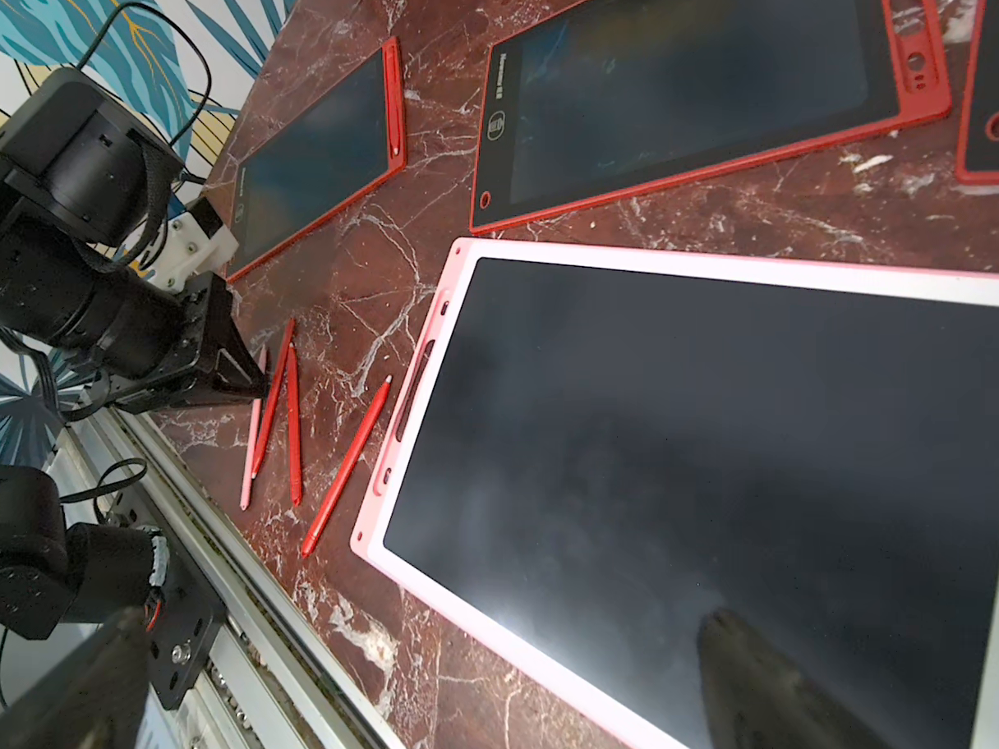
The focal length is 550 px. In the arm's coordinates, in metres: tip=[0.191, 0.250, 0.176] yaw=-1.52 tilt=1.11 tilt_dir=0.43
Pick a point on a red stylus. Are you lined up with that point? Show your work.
Red stylus: pixel (380, 399)
Where the gripper would land if it went straight down: (684, 650)
Gap right in the image ≈ -0.154 m
Gap up in the image ≈ 0.130 m
Image right, in the arm's axes = (cos(yaw), sin(yaw)) = (cos(-1.52), sin(-1.52)) = (0.051, -0.999)
Image up, in the arm's axes = (-sin(yaw), cos(yaw)) = (0.999, 0.051)
Move = gap right × image right + gap up × image up = -0.154 × (0.051, -0.999) + 0.130 × (0.999, 0.051) = (0.122, 0.160) m
Target = tip + move = (0.191, 0.250) + (0.122, 0.160) = (0.313, 0.410) m
Distance to move = √(0.122² + 0.160²) = 0.201 m
Lined up (within 0.02 m)? 0.201 ≥ 0.02, so no
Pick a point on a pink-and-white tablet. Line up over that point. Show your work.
Pink-and-white tablet: pixel (873, 457)
Where the gripper would land if it went straight down: (684, 650)
Gap right in the image ≈ 0.076 m
Gap up in the image ≈ 0.054 m
Image right, in the arm's axes = (cos(yaw), sin(yaw)) = (cos(-1.52), sin(-1.52)) = (0.051, -0.999)
Image up, in the arm's axes = (-sin(yaw), cos(yaw)) = (0.999, 0.051)
Move = gap right × image right + gap up × image up = 0.076 × (0.051, -0.999) + 0.054 × (0.999, 0.051) = (0.058, -0.073) m
Target = tip + move = (0.191, 0.250) + (0.058, -0.073) = (0.249, 0.177) m
Distance to move = √(0.058² + (-0.073)²) = 0.093 m
Lined up before the move (within 0.02 m)? 0.093 ≥ 0.02, so no
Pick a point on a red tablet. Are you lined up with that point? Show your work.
Red tablet: pixel (764, 50)
Where the gripper would land if it went straight down: (684, 650)
Gap right in the image ≈ 0.092 m
Gap up in the image ≈ 0.237 m
Image right, in the arm's axes = (cos(yaw), sin(yaw)) = (cos(-1.52), sin(-1.52)) = (0.051, -0.999)
Image up, in the arm's axes = (-sin(yaw), cos(yaw)) = (0.999, 0.051)
Move = gap right × image right + gap up × image up = 0.092 × (0.051, -0.999) + 0.237 × (0.999, 0.051) = (0.241, -0.080) m
Target = tip + move = (0.191, 0.250) + (0.241, -0.080) = (0.432, 0.170) m
Distance to move = √(0.241² + (-0.080)²) = 0.254 m
Lined up (within 0.02 m)? 0.254 ≥ 0.02, so no
